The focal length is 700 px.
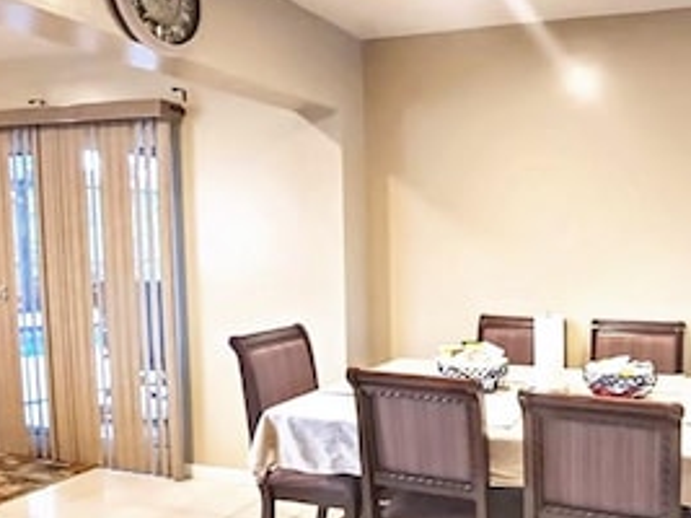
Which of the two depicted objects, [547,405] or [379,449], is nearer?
[547,405]

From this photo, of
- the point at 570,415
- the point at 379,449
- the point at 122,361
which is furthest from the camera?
the point at 122,361

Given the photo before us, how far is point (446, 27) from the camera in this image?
11.9 feet

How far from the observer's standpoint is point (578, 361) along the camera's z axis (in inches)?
131

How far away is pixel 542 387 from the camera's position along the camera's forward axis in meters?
2.63

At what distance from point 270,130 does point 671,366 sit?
241 cm

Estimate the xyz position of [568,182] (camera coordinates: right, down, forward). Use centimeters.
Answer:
(113, -38, 336)

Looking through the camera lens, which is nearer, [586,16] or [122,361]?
[586,16]

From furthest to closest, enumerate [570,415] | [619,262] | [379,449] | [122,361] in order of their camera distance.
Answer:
[122,361]
[619,262]
[379,449]
[570,415]

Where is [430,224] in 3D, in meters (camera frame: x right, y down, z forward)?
(0.50, -0.18, 3.79)

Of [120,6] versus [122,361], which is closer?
[120,6]

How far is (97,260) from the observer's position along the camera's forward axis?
452 centimetres

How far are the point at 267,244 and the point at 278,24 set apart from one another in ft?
3.92

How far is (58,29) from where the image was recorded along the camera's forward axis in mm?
2525

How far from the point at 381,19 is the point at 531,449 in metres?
2.42

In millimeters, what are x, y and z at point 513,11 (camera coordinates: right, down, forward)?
(831, -1178, 3312)

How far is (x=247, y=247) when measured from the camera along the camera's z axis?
13.4ft

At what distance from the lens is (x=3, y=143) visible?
4.84 meters

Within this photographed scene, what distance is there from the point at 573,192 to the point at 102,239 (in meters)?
2.73

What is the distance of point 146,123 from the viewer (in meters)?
4.28

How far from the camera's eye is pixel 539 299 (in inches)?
137

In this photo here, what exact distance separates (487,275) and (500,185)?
48cm

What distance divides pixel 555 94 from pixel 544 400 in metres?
2.04
